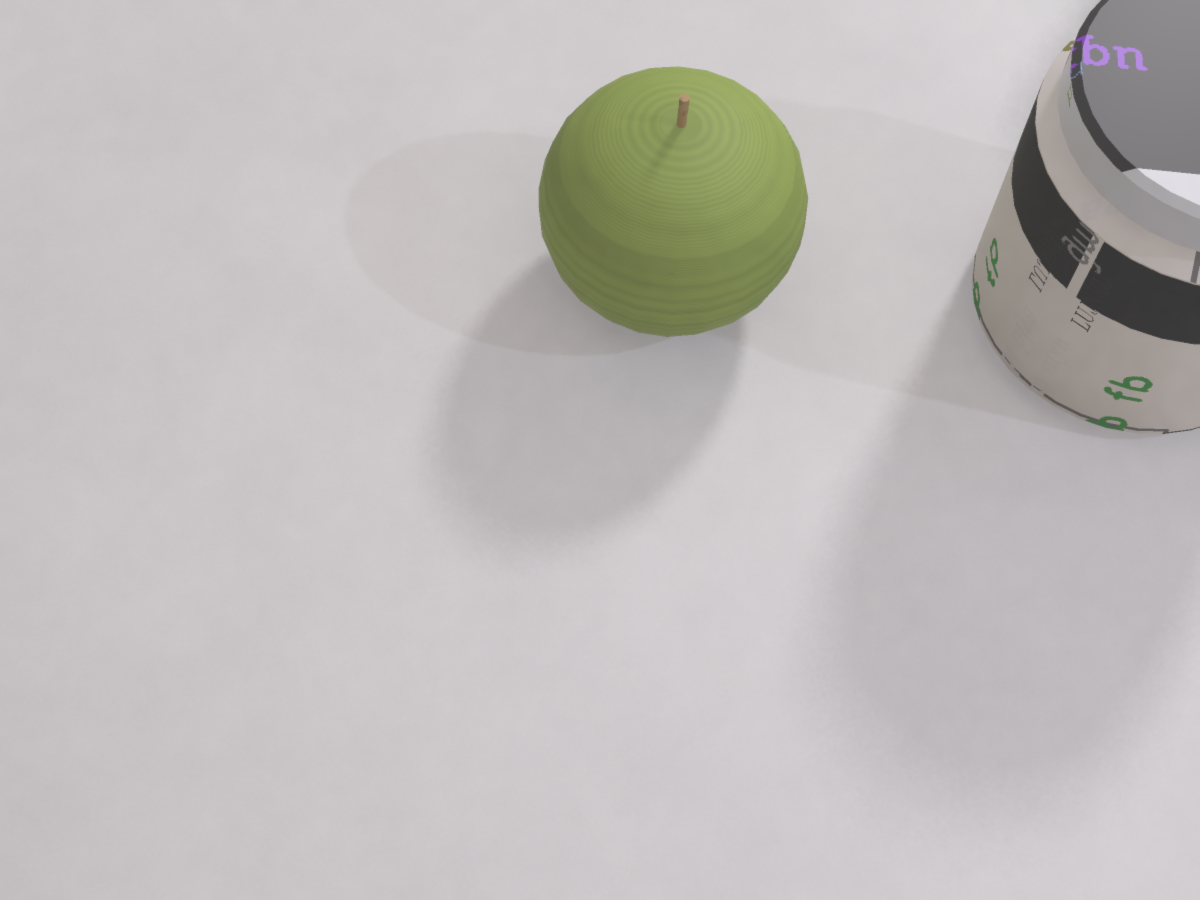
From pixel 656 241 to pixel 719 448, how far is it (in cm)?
6.5

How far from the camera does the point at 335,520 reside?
0.45 metres

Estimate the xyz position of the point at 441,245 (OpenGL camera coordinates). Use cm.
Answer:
(-4.5, 5.9, -48.7)

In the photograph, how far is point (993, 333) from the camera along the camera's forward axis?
46.6 cm

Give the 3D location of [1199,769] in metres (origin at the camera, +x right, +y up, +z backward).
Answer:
(0.148, -0.079, -0.421)

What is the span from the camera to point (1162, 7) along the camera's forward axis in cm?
41.0

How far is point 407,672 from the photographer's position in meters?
0.43

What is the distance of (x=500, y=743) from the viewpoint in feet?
1.37

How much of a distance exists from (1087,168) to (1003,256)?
0.170 ft

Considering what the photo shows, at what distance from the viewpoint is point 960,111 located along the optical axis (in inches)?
20.30

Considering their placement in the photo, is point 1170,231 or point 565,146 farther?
point 565,146

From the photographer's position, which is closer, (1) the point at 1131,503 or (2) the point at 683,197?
(2) the point at 683,197

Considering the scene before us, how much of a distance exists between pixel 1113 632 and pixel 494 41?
0.831 feet

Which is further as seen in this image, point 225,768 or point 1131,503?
point 1131,503

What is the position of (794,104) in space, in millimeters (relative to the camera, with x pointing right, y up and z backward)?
(59, 105, -515)

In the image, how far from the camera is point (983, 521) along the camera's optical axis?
17.75 inches

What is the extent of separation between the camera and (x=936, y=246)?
0.49 metres

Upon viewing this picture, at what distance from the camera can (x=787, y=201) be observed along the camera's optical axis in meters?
0.43

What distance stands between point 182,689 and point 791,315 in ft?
0.64

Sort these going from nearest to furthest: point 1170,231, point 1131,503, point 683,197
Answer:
point 1170,231
point 683,197
point 1131,503

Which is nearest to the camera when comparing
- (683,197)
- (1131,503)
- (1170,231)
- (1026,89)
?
(1170,231)

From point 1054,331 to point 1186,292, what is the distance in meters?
0.04
